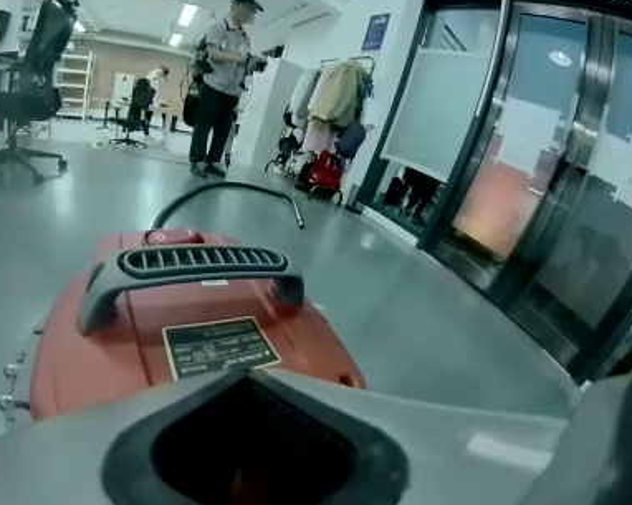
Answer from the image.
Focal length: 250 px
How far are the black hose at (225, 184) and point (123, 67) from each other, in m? ~5.524 m
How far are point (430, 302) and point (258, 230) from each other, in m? ~0.961 m
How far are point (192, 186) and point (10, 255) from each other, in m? ~1.227 m
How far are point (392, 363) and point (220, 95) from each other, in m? ~1.997 m
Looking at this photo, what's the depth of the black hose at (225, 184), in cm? ~174.4 cm
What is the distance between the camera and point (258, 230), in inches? ~49.6 in
